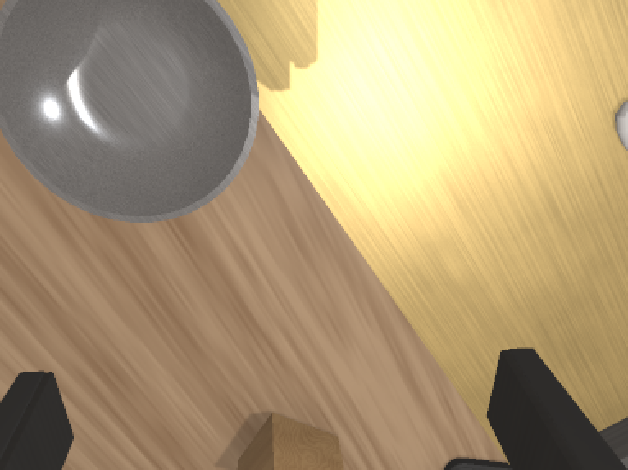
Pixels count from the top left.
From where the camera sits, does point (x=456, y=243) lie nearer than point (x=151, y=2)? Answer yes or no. No.
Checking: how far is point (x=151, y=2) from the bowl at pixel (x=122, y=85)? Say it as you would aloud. Thirty-six millimetres.
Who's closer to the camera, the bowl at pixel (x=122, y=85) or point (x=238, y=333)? The bowl at pixel (x=122, y=85).
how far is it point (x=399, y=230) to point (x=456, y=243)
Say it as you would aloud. Thirty-one millimetres.
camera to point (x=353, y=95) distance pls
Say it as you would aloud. Two hundred thirty-nine millimetres.
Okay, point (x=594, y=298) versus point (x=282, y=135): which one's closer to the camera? Point (x=282, y=135).
